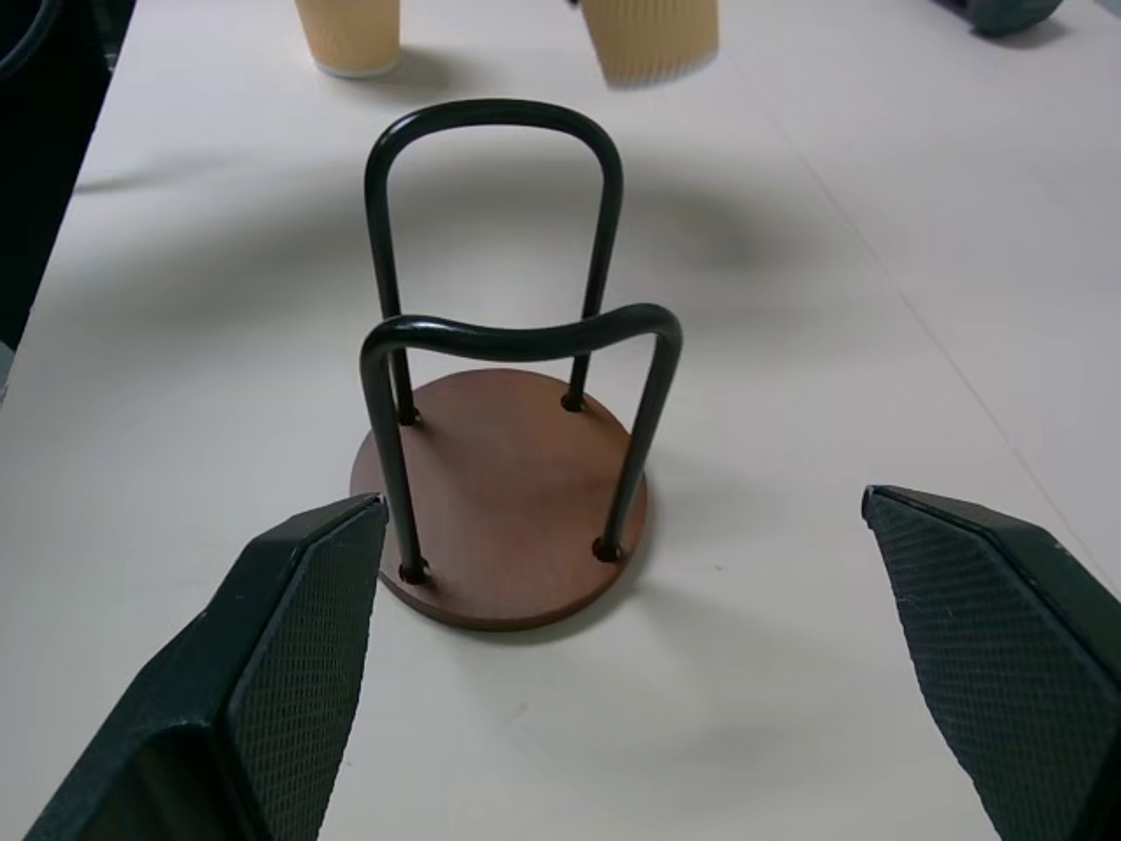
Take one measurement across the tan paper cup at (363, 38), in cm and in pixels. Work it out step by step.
Actual span ~ 5.4 cm
Edge pixels: (307, 38), (398, 38)
Span in the image = 398 - 307 = 91 px
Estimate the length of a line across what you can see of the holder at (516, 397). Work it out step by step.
Actual span ~ 15.0 cm
Edge pixels: (506, 628), (530, 101)
Span in the image = sqrt((530 - 506)**2 + (628 - 101)**2) = 528 px
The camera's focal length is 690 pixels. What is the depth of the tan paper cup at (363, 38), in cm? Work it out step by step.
Depth = focal length * actual span / span in the image = 690 * 5.4 / 91 = 40.9 cm
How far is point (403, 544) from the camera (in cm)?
19.9
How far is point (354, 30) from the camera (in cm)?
40.4
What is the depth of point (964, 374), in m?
0.309
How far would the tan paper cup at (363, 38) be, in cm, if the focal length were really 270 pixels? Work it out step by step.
Depth = focal length * actual span / span in the image = 270 * 5.4 / 91 = 16.0 cm
